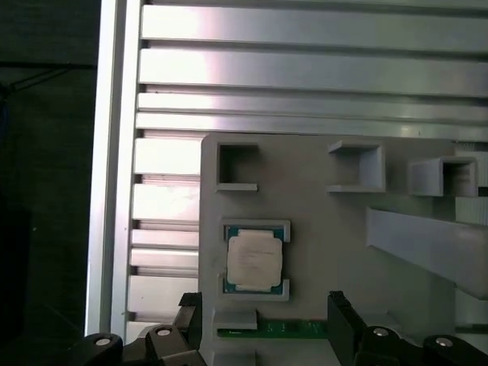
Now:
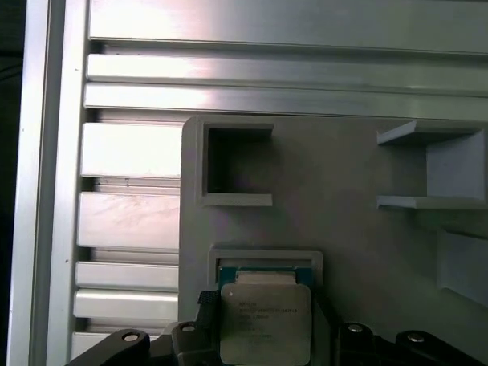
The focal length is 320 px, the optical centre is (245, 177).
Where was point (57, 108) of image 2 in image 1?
[118, 128]
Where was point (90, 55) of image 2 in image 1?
[139, 94]
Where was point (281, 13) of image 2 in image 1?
[265, 65]
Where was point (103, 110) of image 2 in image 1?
[149, 130]
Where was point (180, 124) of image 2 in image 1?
[199, 139]
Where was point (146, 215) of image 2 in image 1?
[177, 198]
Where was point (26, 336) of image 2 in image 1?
[99, 277]
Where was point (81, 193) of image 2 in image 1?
[134, 185]
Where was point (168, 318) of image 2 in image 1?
[192, 266]
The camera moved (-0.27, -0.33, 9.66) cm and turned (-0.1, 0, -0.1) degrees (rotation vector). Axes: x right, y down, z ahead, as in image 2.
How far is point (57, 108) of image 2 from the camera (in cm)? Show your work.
Same point in image 1: (118, 128)
Lens distortion: small
With the camera's turn undone = (118, 128) rotated by (0.1, 0, 0.1) degrees = (118, 127)
Shift in x = 118 − 57 = 61 px
Pixels from centre = 118 − 245 = -127 px
Depth = (focal length × move right − pixels from centre × move ahead) ÷ shift = (320 × (-0.27) − (-127) × 9.66) ÷ 61 = (-86.4 − (-1226.82)) ÷ 61 = 1140.42 ÷ 61 = 18.7 cm
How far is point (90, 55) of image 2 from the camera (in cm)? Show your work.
Same point in image 1: (139, 94)
Lens distortion: small
With the camera's turn undone = (139, 94) rotated by (0.1, 0, 0.1) degrees = (139, 93)
Shift in x = 139 − 90 = 49 px
Pixels from centre = 139 − 245 = -106 px
Depth = (focal length × move right − pixels from centre × move ahead) ÷ shift = (320 × (-0.27) − (-106) × 9.66) ÷ 49 = (-86.4 − (-1023.96)) ÷ 49 = 937.56 ÷ 49 = 19.1 cm
